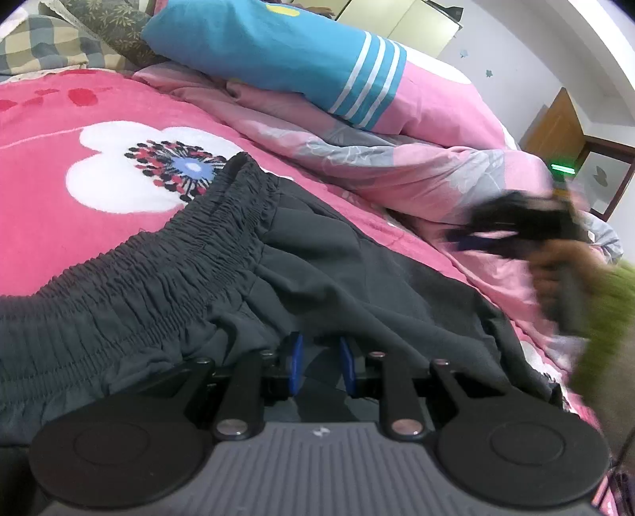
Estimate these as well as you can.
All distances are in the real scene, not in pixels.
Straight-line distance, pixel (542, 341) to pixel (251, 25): 74.6 cm.
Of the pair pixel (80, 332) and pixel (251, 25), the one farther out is pixel (251, 25).
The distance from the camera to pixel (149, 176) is 20.0 cm.
